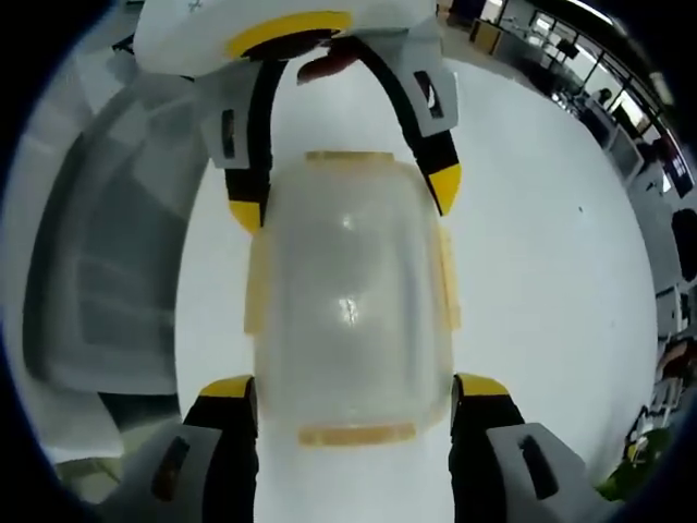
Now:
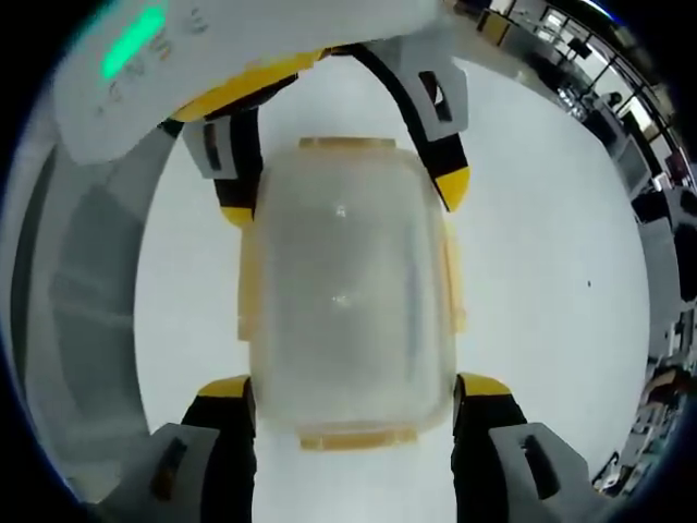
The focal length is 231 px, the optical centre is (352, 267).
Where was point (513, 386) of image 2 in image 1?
[539, 266]
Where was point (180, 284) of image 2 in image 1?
hidden
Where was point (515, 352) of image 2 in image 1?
[532, 238]
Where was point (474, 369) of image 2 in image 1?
[504, 241]
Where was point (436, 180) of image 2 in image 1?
on the gripper
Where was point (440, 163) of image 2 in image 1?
on the gripper
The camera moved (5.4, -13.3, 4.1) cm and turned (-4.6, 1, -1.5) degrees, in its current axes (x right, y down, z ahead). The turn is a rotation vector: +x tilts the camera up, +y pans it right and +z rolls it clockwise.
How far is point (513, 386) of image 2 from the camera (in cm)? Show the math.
In image 1: (539, 266)
Lens distortion: too large to triangulate
Depth by eye ≈ 16.9 cm
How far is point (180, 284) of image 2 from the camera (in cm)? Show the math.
In image 1: hidden, so can't triangulate
Depth by eye ≈ 17.3 cm
